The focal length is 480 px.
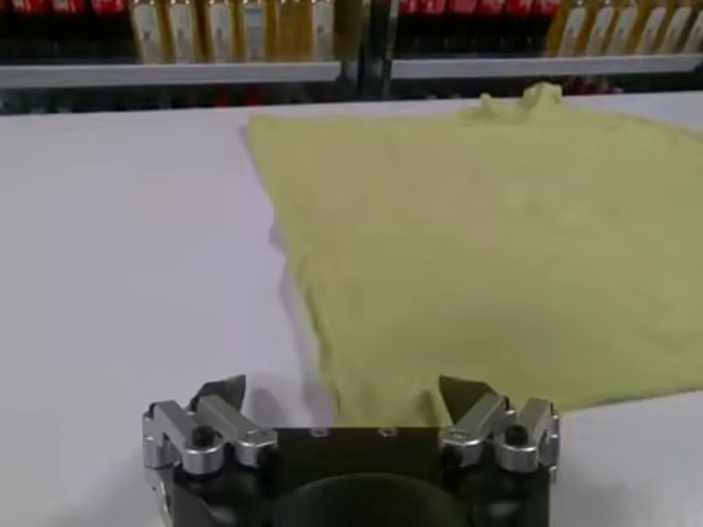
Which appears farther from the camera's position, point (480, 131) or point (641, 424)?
point (480, 131)

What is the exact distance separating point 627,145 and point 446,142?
205mm

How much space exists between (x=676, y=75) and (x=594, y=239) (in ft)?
4.359

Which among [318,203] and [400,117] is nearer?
[318,203]

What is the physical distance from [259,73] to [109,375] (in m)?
0.907

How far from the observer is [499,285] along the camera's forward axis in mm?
320

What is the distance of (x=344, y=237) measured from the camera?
1.155ft

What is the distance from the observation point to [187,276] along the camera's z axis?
0.302 meters

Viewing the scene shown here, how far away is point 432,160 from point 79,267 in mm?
330

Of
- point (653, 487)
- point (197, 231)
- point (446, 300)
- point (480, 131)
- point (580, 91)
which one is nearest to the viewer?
point (653, 487)

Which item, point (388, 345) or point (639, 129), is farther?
point (639, 129)

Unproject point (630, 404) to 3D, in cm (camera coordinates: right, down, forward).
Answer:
(14.2, 7.2, 25.2)

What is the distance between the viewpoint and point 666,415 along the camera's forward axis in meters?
0.248

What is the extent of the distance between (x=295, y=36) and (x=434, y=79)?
0.443m

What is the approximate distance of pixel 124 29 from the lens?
911 millimetres

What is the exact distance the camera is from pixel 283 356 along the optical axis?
10.01 inches

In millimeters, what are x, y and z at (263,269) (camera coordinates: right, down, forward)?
(-59, 4, 315)

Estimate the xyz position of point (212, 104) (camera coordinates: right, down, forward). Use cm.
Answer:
(-34.0, -38.7, 113.2)

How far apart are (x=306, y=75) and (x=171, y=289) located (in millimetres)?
858

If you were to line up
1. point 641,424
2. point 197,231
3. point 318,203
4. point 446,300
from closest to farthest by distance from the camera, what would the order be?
point 641,424 → point 446,300 → point 197,231 → point 318,203

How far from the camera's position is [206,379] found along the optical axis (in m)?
0.236

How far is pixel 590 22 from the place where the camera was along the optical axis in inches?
46.61

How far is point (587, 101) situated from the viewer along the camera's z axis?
2.250ft
